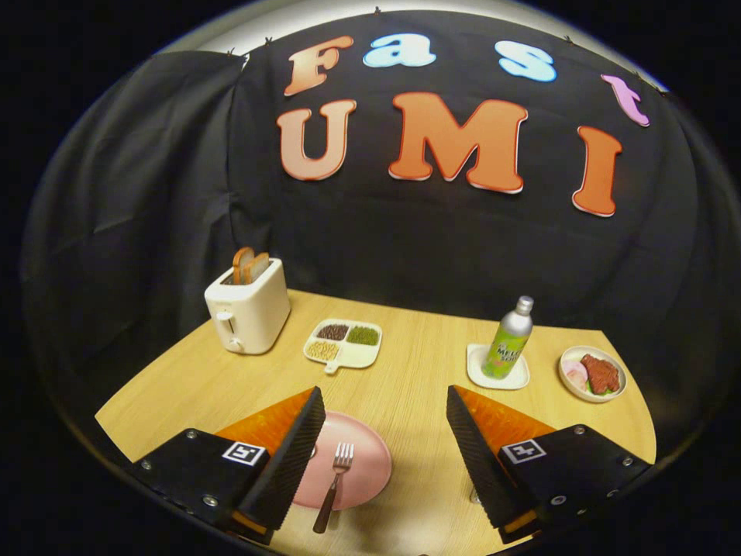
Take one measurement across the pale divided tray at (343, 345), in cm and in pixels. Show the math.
Real size ≈ 16.3 cm
Opposite edges: (305, 346), (379, 346)
Size in the image = 379 − 305 = 74 px
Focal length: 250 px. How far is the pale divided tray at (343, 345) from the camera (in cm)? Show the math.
Distance = focal length × real size / size in the image = 250 × 16.3 / 74 = 55.1 cm
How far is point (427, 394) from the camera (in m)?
0.427
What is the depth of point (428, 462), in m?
0.285
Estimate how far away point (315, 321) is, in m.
0.642
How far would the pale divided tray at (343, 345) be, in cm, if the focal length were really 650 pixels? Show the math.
Distance = focal length × real size / size in the image = 650 × 16.3 / 74 = 143.2 cm
